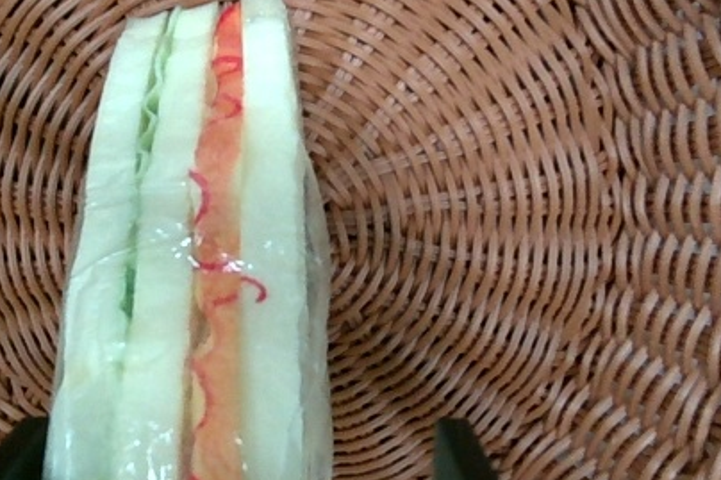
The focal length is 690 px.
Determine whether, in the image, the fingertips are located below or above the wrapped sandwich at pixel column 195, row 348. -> The fingertips appear below the wrapped sandwich at pixel column 195, row 348 in the image.
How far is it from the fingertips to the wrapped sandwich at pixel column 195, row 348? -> From the end effector fingertips to the wrapped sandwich at pixel column 195, row 348 it is 4 centimeters.
